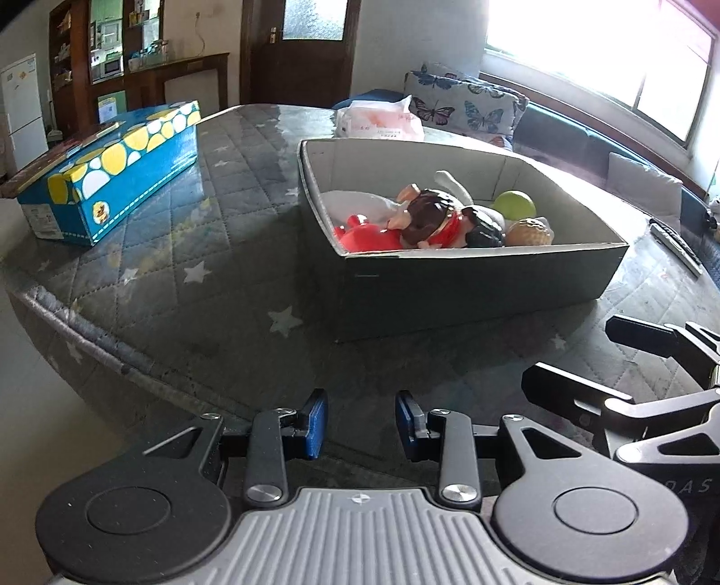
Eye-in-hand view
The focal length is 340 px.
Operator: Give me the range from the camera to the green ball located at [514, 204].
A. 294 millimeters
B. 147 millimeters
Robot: A
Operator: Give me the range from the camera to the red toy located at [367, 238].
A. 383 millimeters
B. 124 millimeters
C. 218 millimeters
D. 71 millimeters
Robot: C
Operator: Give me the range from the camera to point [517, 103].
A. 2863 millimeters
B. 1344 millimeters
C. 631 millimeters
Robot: B
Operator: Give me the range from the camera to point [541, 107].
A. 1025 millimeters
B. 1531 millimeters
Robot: B
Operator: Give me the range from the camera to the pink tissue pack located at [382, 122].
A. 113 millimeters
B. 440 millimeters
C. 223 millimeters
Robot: B
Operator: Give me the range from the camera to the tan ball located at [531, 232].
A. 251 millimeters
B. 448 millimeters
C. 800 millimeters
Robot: A
